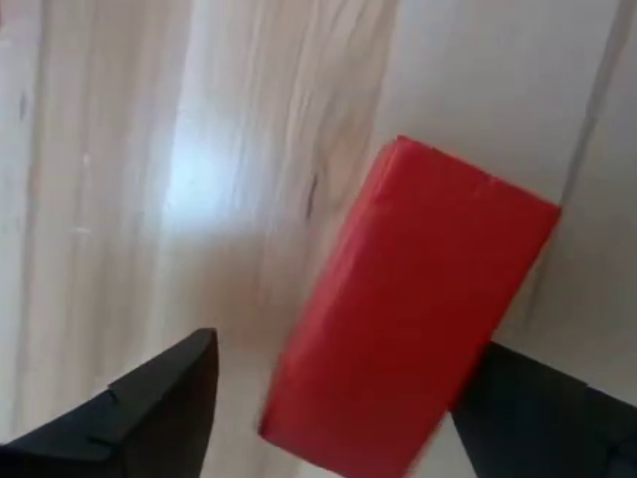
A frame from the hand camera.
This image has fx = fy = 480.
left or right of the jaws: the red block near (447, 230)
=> right
